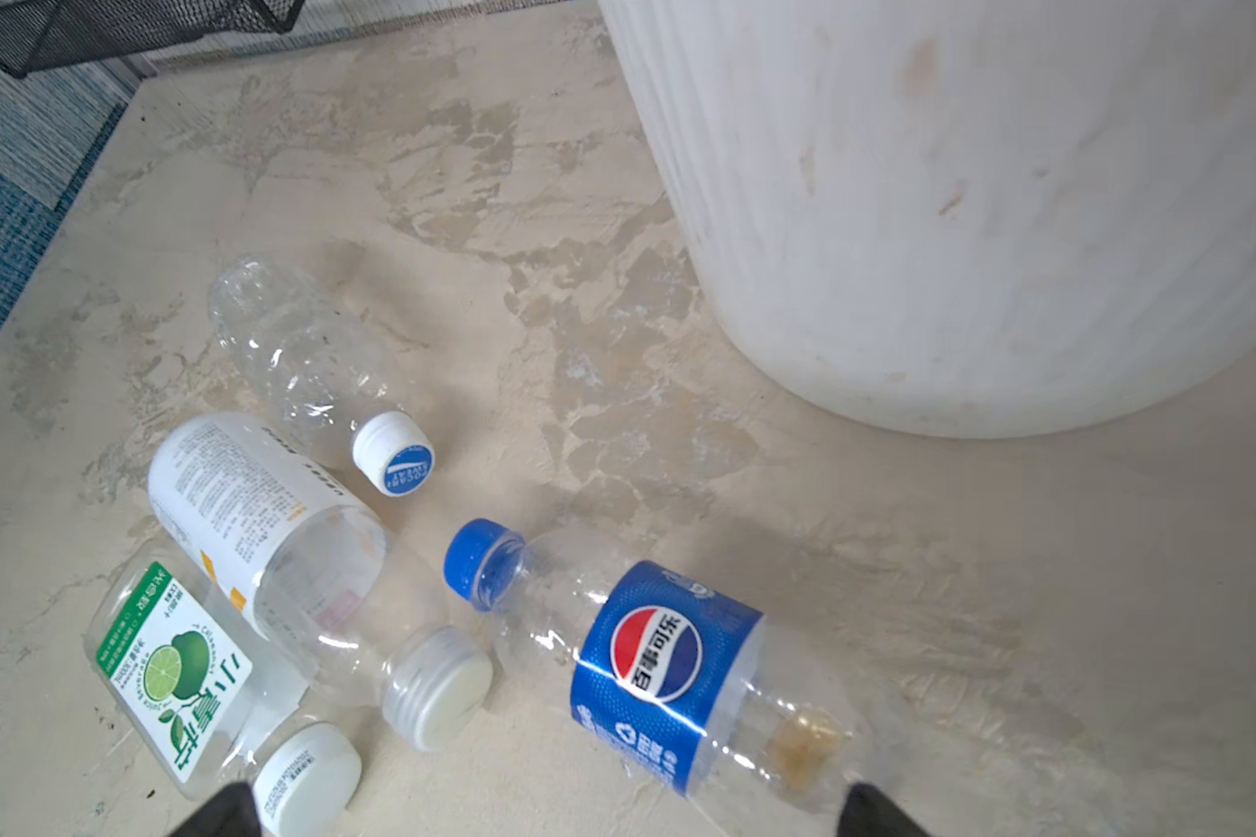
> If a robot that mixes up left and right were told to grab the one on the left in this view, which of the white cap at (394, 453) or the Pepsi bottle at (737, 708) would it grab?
the Pepsi bottle
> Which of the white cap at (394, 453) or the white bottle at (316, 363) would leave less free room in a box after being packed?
the white bottle
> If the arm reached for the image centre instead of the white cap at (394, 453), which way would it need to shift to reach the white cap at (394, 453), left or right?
left
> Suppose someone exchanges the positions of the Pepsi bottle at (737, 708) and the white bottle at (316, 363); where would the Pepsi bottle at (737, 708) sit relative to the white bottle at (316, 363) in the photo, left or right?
left
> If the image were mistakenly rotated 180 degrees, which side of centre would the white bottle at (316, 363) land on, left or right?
right
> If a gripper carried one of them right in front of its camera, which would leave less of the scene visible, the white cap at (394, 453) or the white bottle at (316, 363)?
the white bottle
